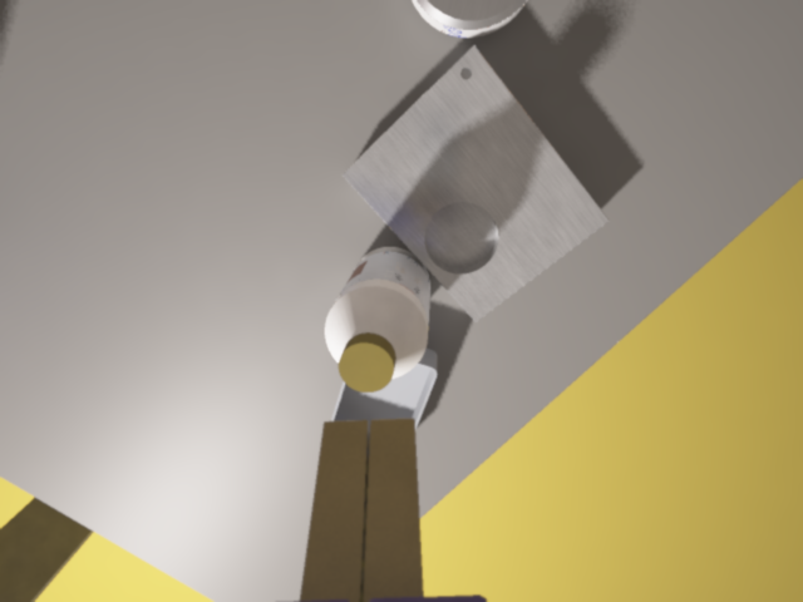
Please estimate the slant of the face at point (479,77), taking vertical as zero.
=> 90 degrees
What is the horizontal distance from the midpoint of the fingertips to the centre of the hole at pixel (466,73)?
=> 11.4 cm
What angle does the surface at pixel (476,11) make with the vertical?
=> 90 degrees
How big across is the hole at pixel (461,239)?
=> 5.2 cm
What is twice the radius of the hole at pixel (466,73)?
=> 0.7 cm
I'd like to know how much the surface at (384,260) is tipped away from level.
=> 90 degrees
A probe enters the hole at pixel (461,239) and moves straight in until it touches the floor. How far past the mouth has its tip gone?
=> 1.7 cm
